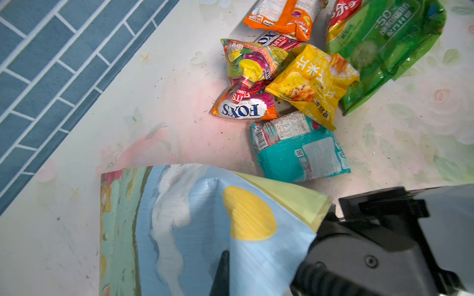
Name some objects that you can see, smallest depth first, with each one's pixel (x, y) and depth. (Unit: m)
1. green snack bag: [381, 39]; 0.252 m
2. yellow snack bag: [314, 82]; 0.261 m
3. teal snack package: [292, 147]; 0.277 m
4. orange snack bag: [251, 66]; 0.278 m
5. Fox's candy bag: [239, 101]; 0.302 m
6. Fox's candy bag: [294, 19]; 0.314 m
7. Fox's candy bag: [270, 38]; 0.338 m

